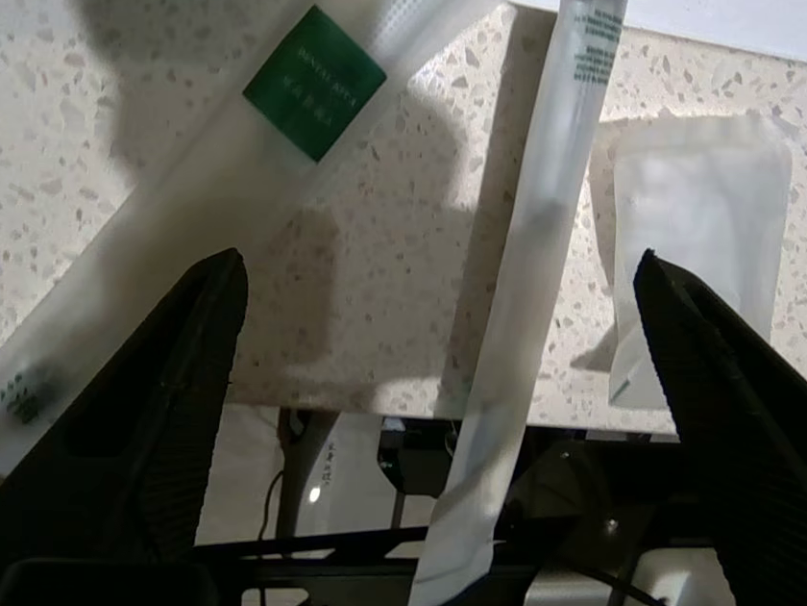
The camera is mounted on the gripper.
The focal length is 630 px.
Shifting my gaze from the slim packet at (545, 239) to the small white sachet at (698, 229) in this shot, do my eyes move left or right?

Right

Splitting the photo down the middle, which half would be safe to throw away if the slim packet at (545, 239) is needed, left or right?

Left

